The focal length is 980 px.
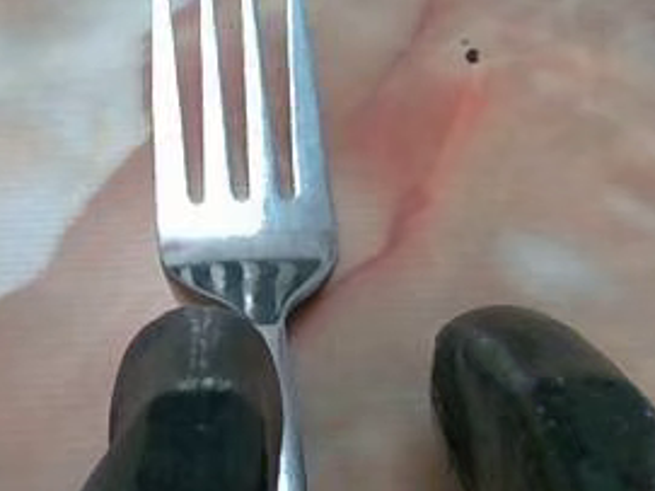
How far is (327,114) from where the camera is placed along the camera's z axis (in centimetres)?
14.0

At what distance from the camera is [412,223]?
0.13m

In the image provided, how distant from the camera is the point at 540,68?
0.501ft

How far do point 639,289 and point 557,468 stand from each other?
0.06 m

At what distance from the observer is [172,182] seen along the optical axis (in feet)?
0.42

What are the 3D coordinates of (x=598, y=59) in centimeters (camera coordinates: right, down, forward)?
(4.0, -2.7, 15.5)

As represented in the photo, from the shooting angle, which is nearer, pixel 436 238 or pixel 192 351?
pixel 192 351

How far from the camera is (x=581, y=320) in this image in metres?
0.12

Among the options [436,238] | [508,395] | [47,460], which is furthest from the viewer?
[436,238]

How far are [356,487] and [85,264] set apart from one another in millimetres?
44

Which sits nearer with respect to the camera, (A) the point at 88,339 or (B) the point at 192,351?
(B) the point at 192,351

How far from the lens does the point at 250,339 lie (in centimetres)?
9.3

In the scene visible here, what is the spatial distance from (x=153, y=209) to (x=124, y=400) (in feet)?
0.15

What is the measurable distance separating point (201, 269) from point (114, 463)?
52 millimetres

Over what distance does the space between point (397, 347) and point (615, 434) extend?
5.2cm

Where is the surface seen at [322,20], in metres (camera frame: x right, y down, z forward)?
(-0.001, -0.033, 0.151)

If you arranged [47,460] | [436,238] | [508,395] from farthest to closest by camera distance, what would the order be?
[436,238] → [47,460] → [508,395]

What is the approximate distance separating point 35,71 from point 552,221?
76 mm

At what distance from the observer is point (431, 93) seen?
146 mm

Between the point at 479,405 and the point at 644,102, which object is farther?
the point at 644,102

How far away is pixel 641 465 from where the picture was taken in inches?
2.58

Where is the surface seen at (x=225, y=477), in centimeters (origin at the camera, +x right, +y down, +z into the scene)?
(-0.7, 1.6, 6.7)

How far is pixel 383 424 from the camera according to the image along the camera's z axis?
0.369ft
